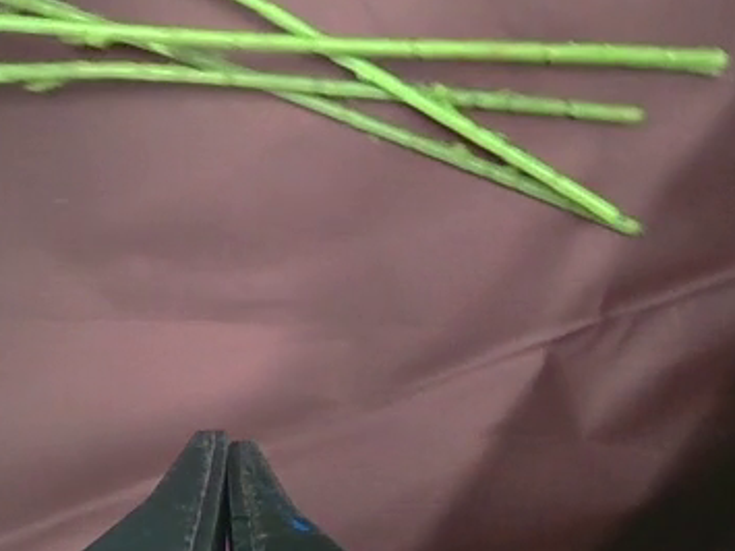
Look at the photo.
Quick one: depth of the spot at pixel (516, 270) (metres)? Number only. 0.273
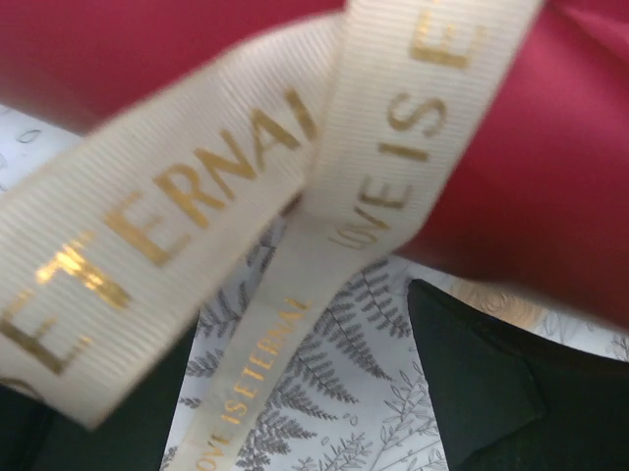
Quick one: depth of the spot at pixel (177, 346) (metres)? Number only. 0.125
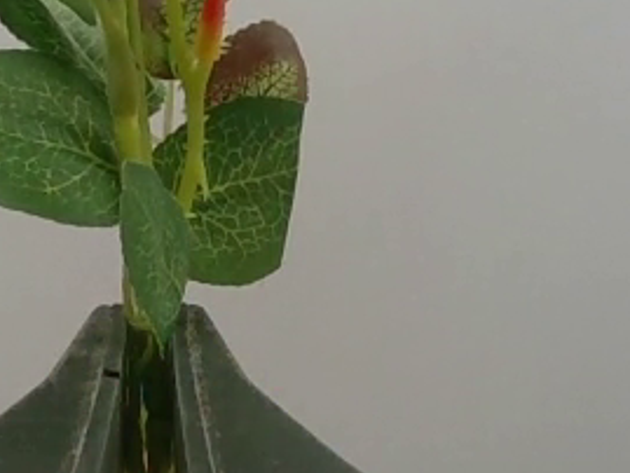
Quick one: depth of the spot at pixel (221, 247) (metres)? Number only. 0.154
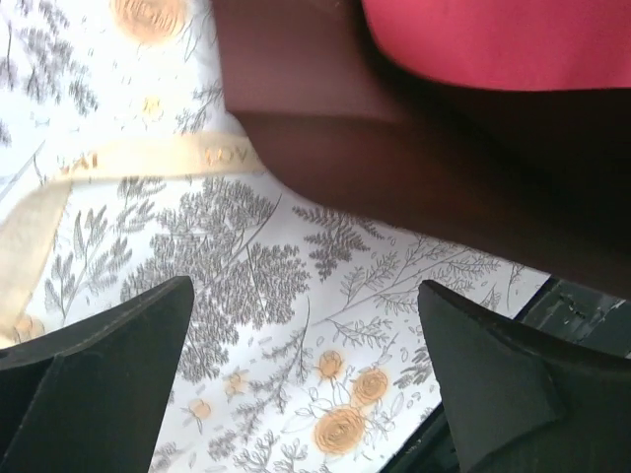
Quick one: depth of the spot at pixel (398, 239) (metres)? Number only. 0.272
